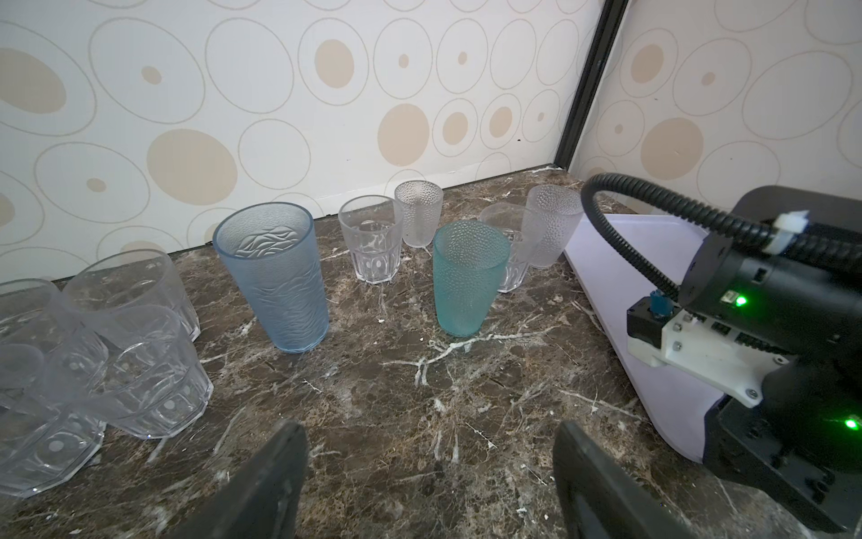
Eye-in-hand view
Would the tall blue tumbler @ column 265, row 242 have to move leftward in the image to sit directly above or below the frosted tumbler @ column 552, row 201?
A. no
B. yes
A

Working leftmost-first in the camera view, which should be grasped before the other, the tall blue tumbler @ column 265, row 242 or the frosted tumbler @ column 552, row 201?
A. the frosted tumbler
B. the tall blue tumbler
B

